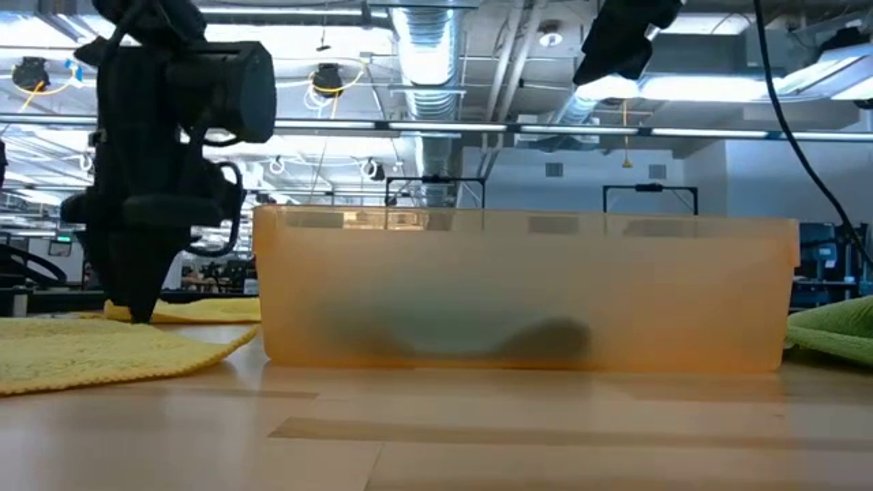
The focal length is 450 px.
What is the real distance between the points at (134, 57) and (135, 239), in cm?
13.7
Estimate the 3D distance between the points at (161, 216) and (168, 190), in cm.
1.8
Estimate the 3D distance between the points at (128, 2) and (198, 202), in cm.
16.4
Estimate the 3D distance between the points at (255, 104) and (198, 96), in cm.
4.0
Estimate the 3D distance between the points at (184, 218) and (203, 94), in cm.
9.7
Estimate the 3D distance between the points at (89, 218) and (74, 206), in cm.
1.8
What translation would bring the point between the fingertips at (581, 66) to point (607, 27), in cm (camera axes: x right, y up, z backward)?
1.1, 1.9, 3.1
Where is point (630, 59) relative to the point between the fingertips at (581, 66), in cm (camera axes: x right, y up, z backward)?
5.5, 1.7, -2.7
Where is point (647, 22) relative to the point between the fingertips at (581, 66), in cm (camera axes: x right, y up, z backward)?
6.8, 4.9, -2.2
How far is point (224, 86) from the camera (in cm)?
32.7
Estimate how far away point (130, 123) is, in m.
0.336
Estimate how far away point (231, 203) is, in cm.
39.7
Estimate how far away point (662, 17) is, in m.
0.409
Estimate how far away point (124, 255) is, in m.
0.323
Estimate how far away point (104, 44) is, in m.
0.352
